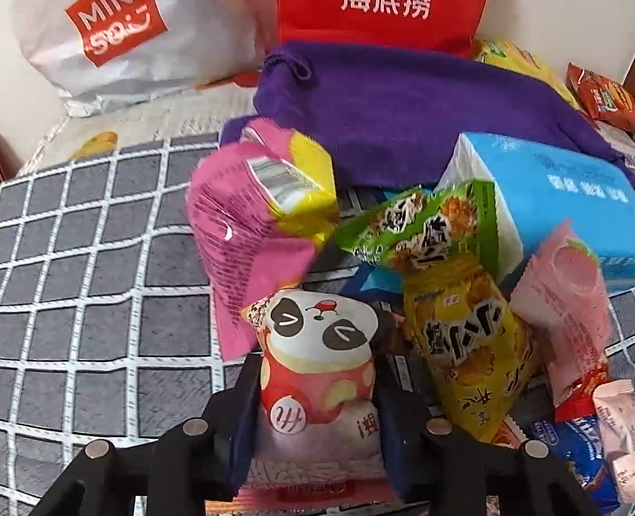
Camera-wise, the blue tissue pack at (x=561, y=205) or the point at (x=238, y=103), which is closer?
blue tissue pack at (x=561, y=205)
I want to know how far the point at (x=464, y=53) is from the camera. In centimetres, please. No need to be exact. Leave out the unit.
31
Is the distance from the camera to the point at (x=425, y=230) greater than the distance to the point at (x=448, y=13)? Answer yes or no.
no
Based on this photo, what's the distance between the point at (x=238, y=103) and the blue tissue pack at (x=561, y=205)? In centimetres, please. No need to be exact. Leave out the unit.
27
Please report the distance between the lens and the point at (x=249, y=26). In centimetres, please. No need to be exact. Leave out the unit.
30
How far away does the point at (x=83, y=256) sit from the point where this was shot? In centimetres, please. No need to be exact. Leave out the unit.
17
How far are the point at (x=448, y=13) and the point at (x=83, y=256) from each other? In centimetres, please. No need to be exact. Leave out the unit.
40
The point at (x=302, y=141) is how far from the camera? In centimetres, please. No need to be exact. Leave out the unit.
13
